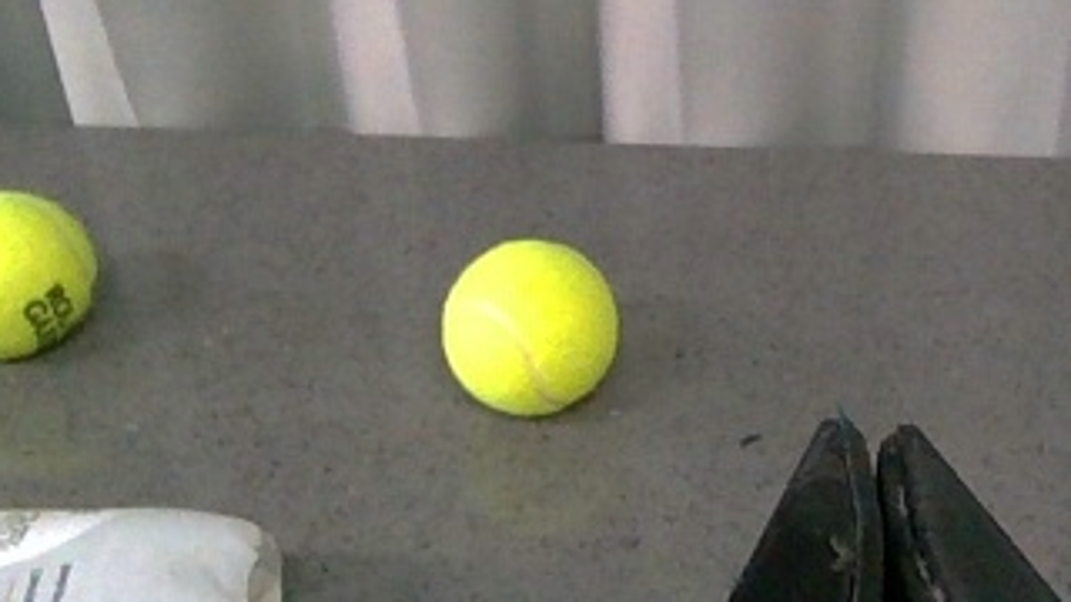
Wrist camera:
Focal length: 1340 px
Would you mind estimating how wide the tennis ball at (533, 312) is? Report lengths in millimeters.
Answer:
68 millimeters
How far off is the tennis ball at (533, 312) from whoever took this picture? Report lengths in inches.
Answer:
20 inches
